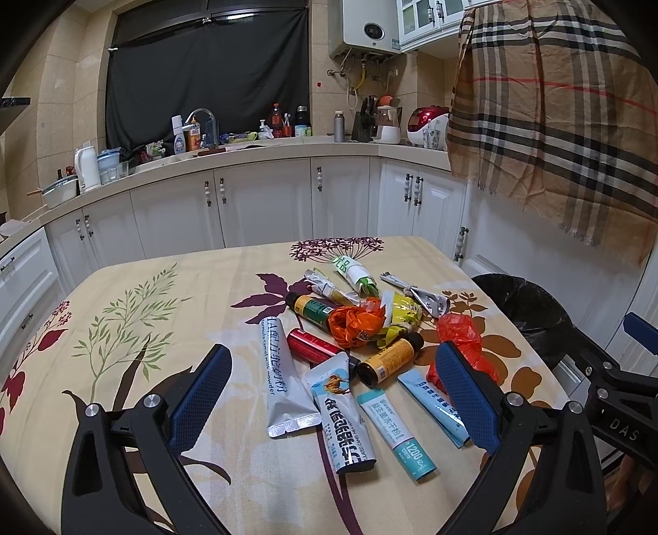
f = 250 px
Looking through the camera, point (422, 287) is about 335 mm away.
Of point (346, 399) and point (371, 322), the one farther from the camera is point (371, 322).
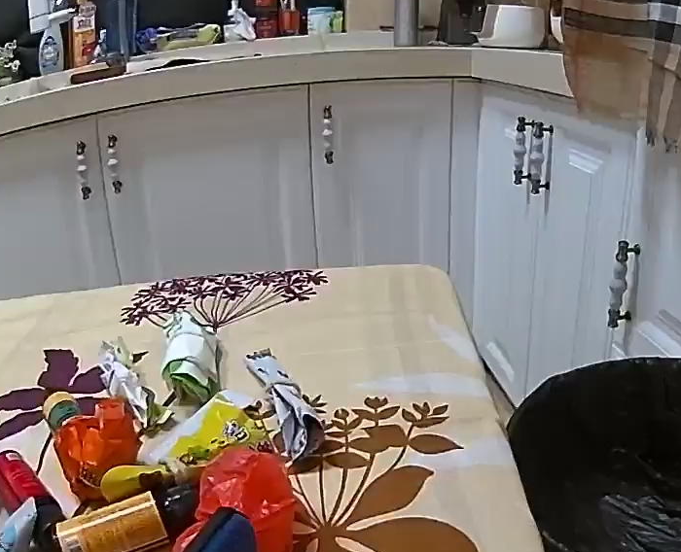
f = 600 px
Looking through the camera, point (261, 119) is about 1173 mm away.
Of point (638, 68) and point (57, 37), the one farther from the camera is point (57, 37).
